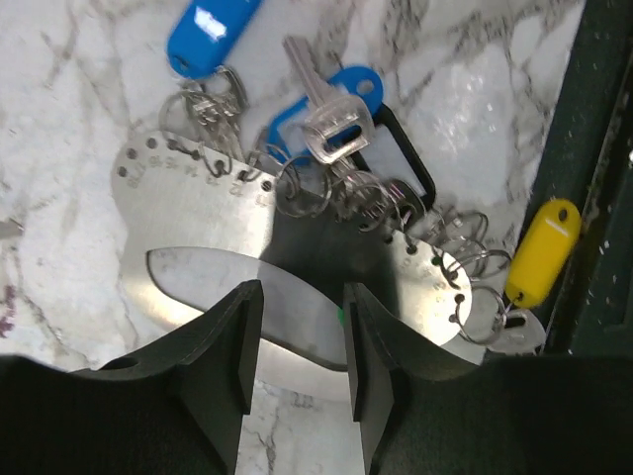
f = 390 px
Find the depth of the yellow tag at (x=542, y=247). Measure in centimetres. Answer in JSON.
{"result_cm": 15.6}

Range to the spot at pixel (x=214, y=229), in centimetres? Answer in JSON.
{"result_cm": 15.9}

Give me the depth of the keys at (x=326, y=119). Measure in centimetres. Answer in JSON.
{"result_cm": 14.1}

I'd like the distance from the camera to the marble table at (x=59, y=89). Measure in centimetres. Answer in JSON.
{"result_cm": 15.6}

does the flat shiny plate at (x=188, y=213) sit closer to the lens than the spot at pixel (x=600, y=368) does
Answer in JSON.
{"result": false}

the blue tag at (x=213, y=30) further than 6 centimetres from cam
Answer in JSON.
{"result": true}

